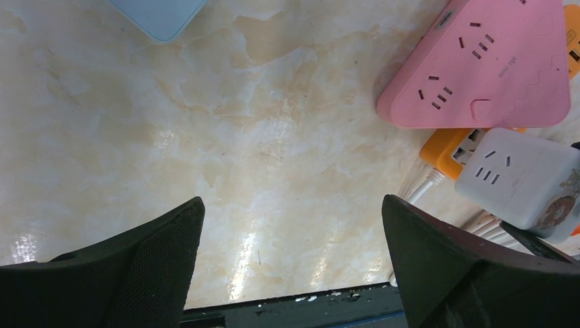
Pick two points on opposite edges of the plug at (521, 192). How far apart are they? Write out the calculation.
True size ≈ 5.6 cm
Opposite edges: (509, 223), (544, 140)
Apparent size = √((544 − 509)² + (223 − 140)²) = 90 px
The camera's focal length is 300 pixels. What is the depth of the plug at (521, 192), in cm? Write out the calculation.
Depth = focal length × true size / apparent size = 300 × 5.6 / 90 = 18.7 cm
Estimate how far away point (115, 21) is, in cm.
15.0
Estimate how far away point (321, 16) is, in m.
0.187
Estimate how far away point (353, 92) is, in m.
0.224
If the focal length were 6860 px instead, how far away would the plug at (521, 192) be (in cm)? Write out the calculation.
Depth = focal length × true size / apparent size = 6860 × 5.6 / 90 = 426.8 cm
